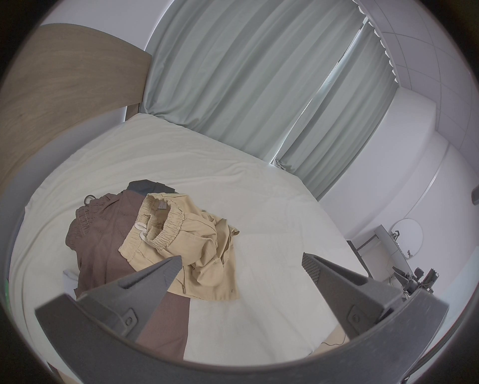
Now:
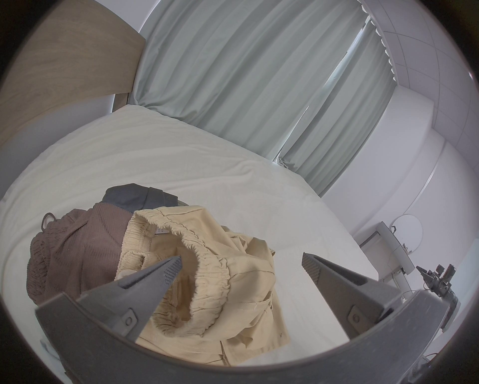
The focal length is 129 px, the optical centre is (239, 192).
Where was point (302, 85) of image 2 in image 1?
[297, 91]
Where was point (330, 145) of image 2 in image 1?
[327, 148]
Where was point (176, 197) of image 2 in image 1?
[173, 189]
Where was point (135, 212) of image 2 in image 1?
[148, 194]
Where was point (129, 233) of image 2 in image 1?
[143, 206]
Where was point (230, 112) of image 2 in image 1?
[228, 119]
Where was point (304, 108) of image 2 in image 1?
[299, 113]
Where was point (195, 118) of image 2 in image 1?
[197, 125]
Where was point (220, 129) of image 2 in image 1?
[219, 134]
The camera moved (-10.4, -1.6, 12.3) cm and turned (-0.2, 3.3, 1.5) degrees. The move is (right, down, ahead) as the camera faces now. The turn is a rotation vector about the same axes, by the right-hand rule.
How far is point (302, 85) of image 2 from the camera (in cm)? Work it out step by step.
In image 1: (297, 91)
Lens distortion: too large to triangulate
Depth by eye ≈ 87.7 cm
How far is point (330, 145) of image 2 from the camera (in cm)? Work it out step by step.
In image 1: (327, 148)
Lens distortion: too large to triangulate
Depth by eye ≈ 142.1 cm
